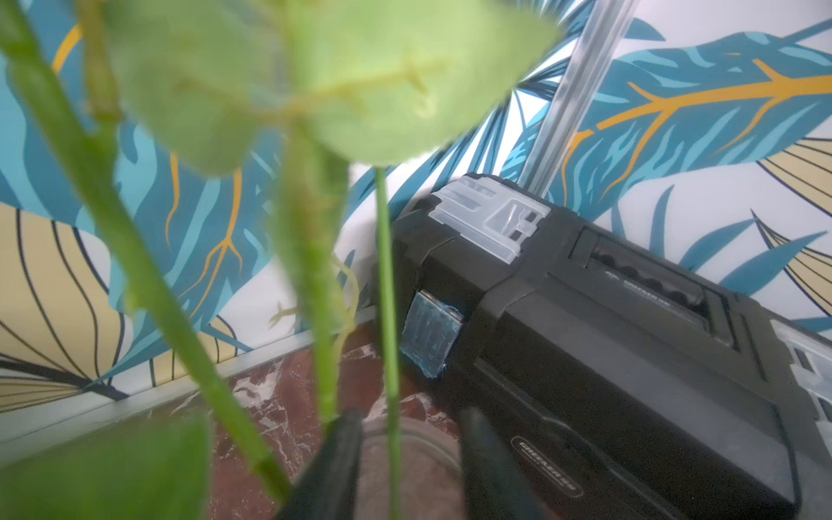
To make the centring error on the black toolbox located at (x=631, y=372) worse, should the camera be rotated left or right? left
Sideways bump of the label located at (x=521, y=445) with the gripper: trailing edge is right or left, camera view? left
